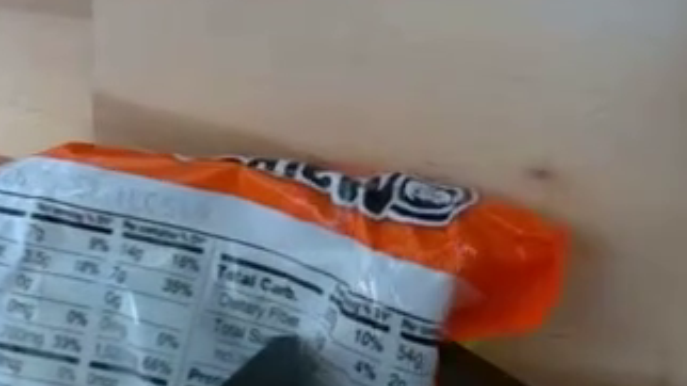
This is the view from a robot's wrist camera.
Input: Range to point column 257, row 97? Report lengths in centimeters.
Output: Somewhere near 13.1 cm.
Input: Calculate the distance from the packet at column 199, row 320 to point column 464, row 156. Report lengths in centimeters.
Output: About 4.9 cm.
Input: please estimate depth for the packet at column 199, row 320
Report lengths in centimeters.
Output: About 10.5 cm.
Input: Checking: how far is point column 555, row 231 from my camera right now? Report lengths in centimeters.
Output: Approximately 10.4 cm.
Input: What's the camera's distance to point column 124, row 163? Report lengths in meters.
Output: Looks like 0.112 m.
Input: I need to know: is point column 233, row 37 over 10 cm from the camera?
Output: yes
